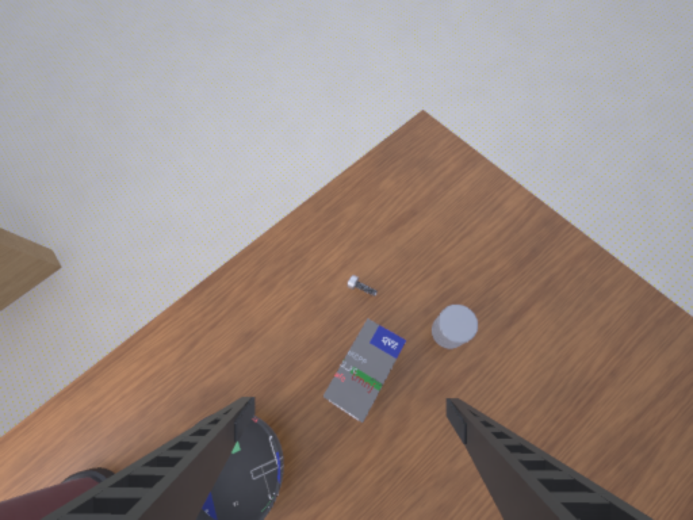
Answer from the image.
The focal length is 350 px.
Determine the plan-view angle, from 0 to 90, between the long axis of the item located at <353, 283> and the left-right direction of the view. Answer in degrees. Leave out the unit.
29

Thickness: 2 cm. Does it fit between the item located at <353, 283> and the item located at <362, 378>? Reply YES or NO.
YES

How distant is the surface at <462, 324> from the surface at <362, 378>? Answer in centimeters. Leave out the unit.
13

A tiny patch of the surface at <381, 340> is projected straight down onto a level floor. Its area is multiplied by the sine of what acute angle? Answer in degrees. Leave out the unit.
90

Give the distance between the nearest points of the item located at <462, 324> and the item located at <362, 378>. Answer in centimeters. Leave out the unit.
4

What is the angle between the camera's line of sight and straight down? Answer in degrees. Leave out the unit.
21

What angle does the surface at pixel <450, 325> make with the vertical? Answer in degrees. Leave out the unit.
89

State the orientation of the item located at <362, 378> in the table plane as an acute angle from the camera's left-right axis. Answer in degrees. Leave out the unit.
59

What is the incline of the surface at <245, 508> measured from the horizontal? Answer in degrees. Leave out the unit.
0

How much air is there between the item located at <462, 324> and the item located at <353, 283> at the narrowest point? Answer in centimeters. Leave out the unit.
8

